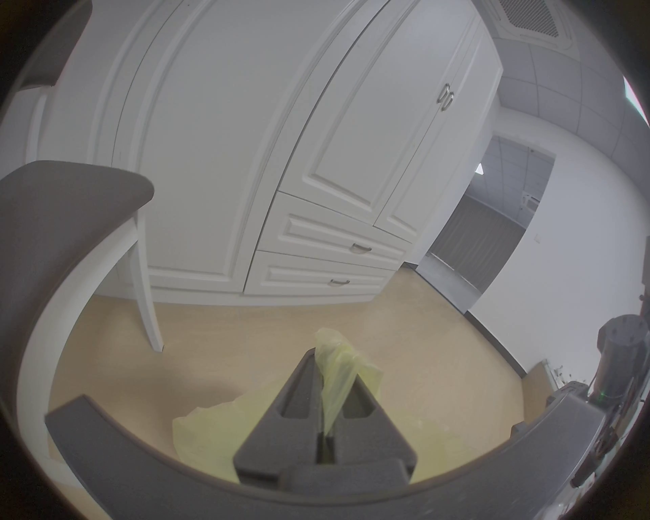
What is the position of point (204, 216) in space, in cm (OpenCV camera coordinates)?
(-29.2, -10.7, 37.0)

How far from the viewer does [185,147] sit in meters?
0.262

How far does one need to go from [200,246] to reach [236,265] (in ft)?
0.399

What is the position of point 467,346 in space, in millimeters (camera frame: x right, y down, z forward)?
(1225, 734, 1156)

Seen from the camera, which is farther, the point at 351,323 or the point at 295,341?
the point at 351,323

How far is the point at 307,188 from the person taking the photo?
0.453 metres

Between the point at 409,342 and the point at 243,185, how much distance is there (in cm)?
106.9

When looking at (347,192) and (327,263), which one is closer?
(347,192)

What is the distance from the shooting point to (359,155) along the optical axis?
18.06 inches

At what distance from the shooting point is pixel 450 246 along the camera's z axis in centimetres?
546.9

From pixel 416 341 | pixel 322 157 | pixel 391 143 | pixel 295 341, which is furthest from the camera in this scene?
pixel 416 341

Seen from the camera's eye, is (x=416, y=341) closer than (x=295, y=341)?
No

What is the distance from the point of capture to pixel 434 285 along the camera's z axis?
2352 millimetres

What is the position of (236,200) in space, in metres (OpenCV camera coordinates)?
(-0.214, -0.147, 0.386)

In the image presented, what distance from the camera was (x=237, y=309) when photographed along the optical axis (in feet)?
1.941

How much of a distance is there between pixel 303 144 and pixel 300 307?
62.8 cm

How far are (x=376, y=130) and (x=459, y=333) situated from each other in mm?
1756

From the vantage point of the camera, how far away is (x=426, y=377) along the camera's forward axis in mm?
691

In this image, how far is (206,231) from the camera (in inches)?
15.45

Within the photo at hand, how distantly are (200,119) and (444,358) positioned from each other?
1.488 metres

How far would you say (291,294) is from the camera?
2.236 feet

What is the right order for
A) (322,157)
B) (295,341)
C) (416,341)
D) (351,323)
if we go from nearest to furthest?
1. (322,157)
2. (295,341)
3. (351,323)
4. (416,341)

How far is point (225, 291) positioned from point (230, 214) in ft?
0.909
